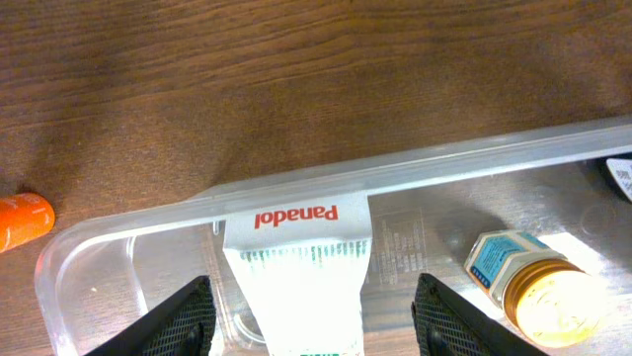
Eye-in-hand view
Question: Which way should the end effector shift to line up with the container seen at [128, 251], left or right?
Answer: left

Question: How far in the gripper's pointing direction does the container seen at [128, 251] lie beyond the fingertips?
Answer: about 8.9cm

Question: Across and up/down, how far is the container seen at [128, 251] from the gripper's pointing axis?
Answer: left 11.8cm / down 5.7cm

